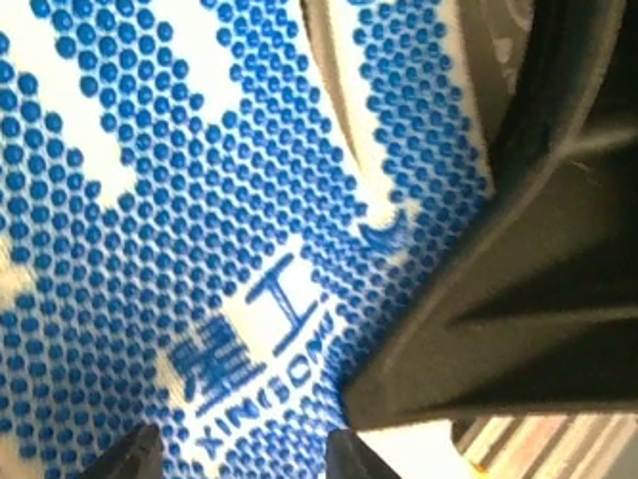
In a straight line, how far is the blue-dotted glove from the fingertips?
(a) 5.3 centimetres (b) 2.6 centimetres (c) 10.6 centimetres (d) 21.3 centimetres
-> a
